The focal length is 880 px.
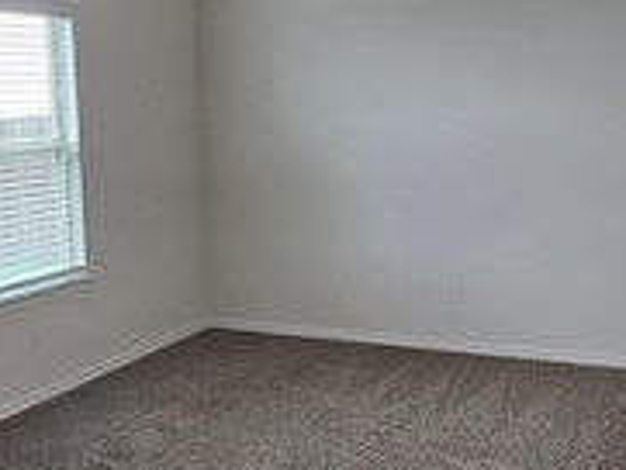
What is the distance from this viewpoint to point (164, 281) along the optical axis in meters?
5.01

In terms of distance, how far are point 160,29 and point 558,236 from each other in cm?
227

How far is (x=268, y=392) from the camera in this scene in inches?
166

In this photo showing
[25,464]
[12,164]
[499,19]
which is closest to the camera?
[25,464]

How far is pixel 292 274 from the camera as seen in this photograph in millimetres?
5286

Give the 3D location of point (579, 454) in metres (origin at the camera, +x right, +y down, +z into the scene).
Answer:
(0.90, 0.80, 3.58)

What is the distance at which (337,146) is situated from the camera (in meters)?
5.09

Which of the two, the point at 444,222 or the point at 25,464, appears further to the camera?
the point at 444,222

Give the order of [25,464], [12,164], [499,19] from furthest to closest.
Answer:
[499,19] → [12,164] → [25,464]

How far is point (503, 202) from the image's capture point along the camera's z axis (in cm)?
485

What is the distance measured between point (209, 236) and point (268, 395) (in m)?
1.53

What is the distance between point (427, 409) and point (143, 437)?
1.23m

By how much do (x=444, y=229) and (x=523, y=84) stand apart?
80 centimetres

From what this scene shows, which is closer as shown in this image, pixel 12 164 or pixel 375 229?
pixel 12 164

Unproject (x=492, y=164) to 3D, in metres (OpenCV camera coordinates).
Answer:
(0.81, -0.35, 4.83)

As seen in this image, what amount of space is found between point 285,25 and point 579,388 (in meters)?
2.35

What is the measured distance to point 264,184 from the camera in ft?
17.3

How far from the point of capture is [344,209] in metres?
5.12

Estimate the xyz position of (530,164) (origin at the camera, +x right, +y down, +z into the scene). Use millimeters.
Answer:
(972, -338, 4773)

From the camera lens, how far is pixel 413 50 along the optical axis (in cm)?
486

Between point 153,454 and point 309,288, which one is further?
point 309,288

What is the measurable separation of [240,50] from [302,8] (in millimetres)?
421

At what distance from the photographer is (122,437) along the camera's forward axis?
3.53 meters
